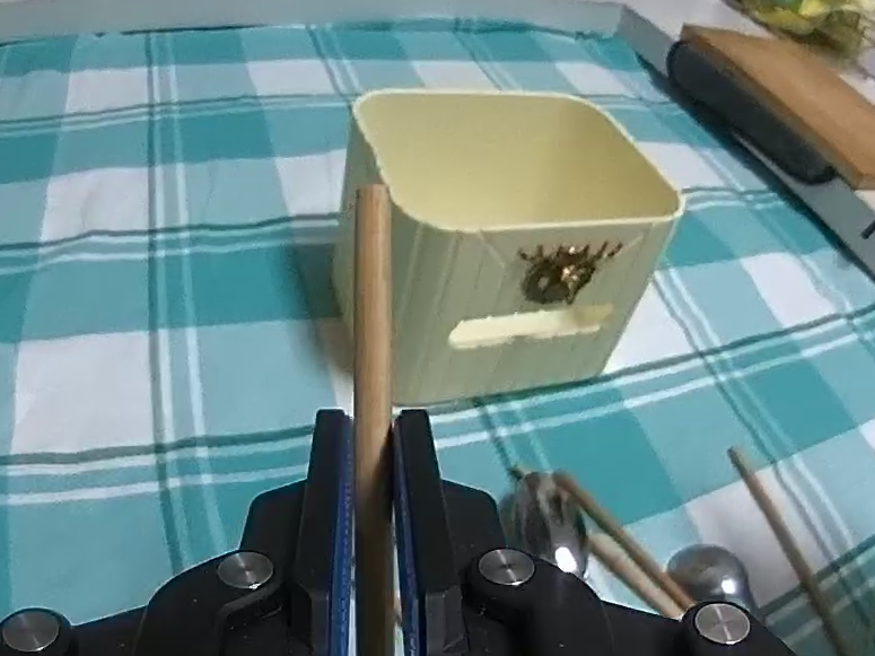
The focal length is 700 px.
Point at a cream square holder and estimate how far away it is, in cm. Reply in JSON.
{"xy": [513, 253], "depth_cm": 30.9}
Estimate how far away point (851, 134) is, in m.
0.571
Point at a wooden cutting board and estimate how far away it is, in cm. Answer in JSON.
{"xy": [817, 101], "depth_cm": 62.4}
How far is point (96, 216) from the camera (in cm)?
45.7
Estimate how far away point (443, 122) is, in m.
0.404
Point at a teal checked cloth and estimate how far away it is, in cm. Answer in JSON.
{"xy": [55, 298], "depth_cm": 39.4}
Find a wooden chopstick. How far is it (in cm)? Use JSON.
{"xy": [372, 321], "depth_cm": 14.3}
